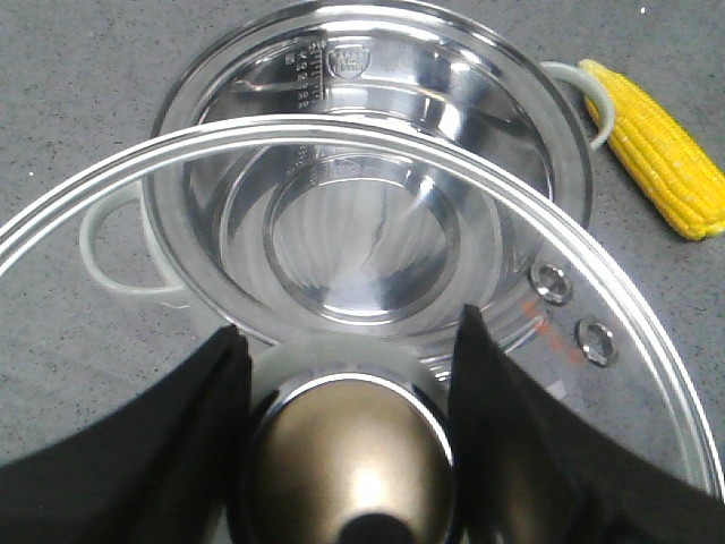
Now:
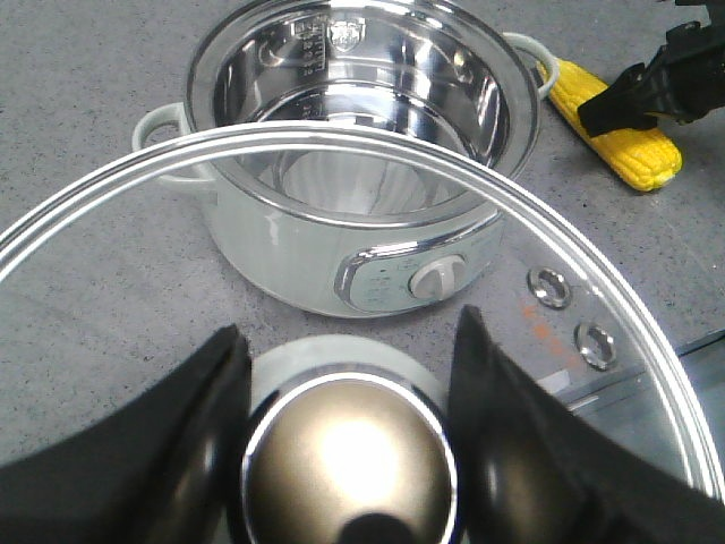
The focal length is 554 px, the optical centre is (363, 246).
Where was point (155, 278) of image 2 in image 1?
[126, 362]
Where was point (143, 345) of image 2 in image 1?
hidden
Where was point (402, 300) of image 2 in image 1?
hidden
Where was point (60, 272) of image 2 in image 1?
[14, 357]
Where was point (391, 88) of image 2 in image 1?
[408, 122]
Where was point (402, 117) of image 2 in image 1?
hidden
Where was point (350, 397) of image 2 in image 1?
moved
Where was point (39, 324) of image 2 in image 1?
out of view
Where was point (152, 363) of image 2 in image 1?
hidden
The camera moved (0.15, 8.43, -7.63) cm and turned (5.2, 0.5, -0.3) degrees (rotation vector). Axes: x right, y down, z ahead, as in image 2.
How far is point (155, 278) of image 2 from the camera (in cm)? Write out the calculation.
In image 1: (126, 362)
Lens distortion: small
Without the rotation = (126, 362) rotated by (-5.2, -0.5, 0.3) degrees = (114, 415)
Shift in y = 415 - 278 = 137 px
Pixels from centre = 415 - 246 = 169 px
Depth = (focal length · move down - pixels from centre · move ahead) / shift = (554 · 8.43 - 169 · (-7.63)) / 137 = (4670.22 - (-1289.47)) / 137 = 5959.69 / 137 = 43.5 cm
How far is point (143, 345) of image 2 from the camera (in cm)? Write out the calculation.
In image 1: hidden, so can't triangulate
Estimated depth ≈ 40.6 cm
